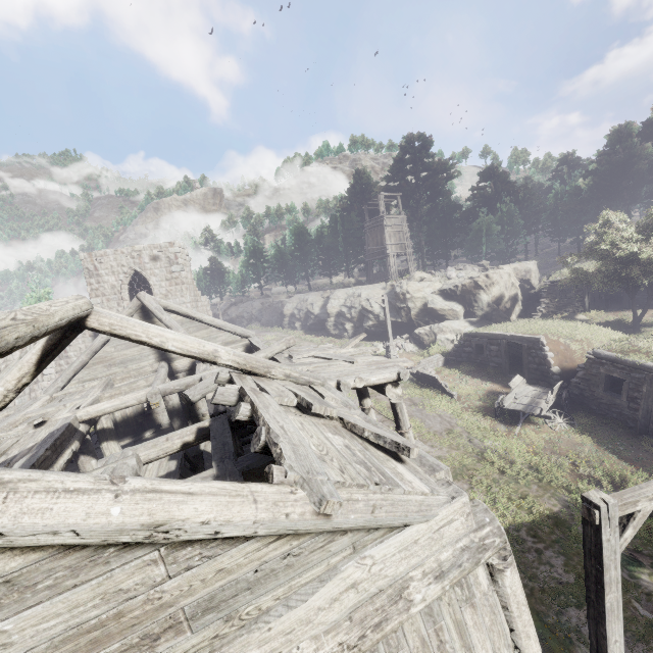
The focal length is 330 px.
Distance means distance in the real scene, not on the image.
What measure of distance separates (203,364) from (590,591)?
11.9 metres

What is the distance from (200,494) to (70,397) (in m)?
14.0

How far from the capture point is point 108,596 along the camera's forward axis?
91.6 inches

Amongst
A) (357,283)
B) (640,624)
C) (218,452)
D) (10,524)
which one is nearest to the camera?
(10,524)

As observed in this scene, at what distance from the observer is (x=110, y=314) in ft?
19.8

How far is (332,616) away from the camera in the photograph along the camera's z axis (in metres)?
3.01

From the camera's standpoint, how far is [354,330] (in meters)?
31.2

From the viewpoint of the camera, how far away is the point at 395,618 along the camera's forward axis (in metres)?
3.16

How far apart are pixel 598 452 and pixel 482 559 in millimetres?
12057

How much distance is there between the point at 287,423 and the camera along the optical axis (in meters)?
4.13

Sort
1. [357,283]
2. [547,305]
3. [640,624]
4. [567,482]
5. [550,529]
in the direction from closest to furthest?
[640,624] → [550,529] → [567,482] → [547,305] → [357,283]

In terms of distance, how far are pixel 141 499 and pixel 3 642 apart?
1181mm

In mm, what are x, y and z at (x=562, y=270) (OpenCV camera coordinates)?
(19262, -4535, 26625)

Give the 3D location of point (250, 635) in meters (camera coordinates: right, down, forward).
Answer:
(-0.64, 2.61, 2.77)

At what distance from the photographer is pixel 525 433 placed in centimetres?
1369

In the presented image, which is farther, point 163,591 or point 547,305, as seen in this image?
point 547,305

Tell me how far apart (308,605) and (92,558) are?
1.85 metres

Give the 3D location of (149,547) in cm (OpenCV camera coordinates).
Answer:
(-129, 161, 238)

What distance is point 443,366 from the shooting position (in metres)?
21.8

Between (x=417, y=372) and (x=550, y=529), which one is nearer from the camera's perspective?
(x=550, y=529)

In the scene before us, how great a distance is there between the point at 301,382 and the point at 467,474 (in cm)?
792

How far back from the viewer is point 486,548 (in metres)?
3.64

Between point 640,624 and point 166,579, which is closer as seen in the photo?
point 166,579
